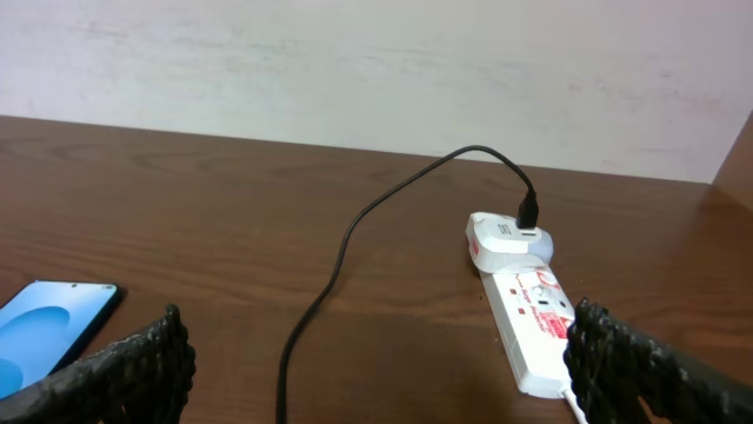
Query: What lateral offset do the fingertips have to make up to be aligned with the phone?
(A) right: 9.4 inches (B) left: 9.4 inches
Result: B
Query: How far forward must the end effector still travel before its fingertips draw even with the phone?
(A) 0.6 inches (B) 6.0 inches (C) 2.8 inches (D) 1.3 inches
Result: B
